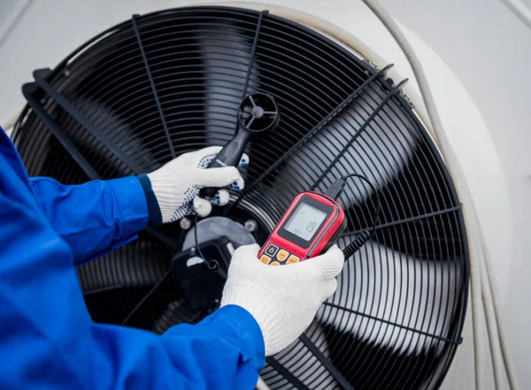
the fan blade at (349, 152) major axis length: 27 centimetres
